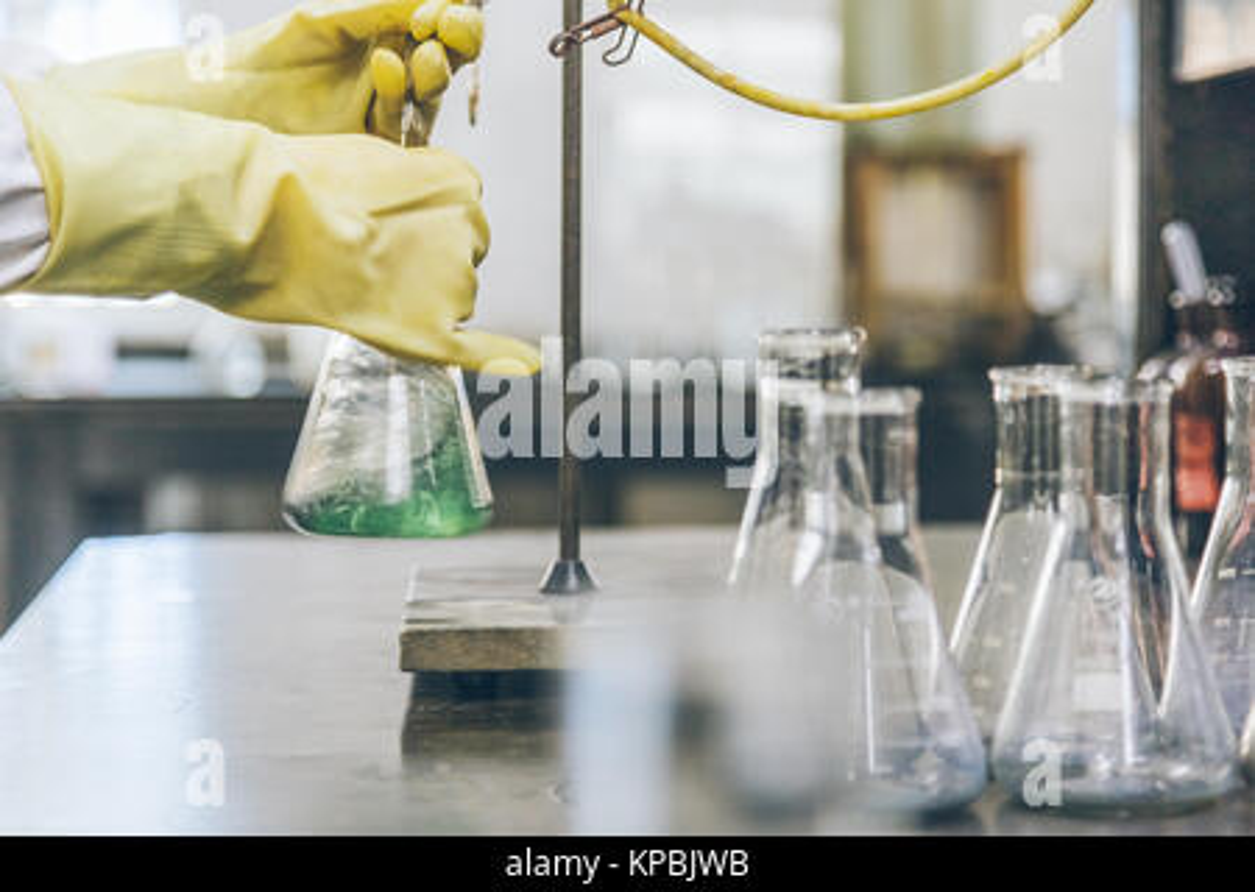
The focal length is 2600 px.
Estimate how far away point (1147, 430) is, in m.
1.08
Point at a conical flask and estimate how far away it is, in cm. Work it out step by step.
Pixel: (1116, 631)
Endpoints: (1111, 809), (1116, 380)
Span in the image = sqrt((1116 - 1111)^2 + (809 - 380)^2) = 429 px
Actual span ≈ 18.1 cm
Depth = focal length * actual span / span in the image = 2600 * 18.1 / 429 = 109.7 cm
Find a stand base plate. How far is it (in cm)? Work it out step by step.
Pixel: (534, 620)
Endpoints: (402, 634), (732, 544)
Span in the image = sqrt((732 - 402)^2 + (634 - 544)^2) = 342 px
Actual span ≈ 17.8 cm
Depth = focal length * actual span / span in the image = 2600 * 17.8 / 342 = 135.3 cm
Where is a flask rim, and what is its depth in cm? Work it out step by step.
Pixel: (810, 344)
Endpoints: (759, 344), (865, 338)
Span in the image = sqrt((865 - 759)^2 + (344 - 338)^2) = 106 px
Actual span ≈ 4.6 cm
Depth = focal length * actual span / span in the image = 2600 * 4.6 / 106 = 112.8 cm
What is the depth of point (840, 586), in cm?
108.1
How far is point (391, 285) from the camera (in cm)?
125.4
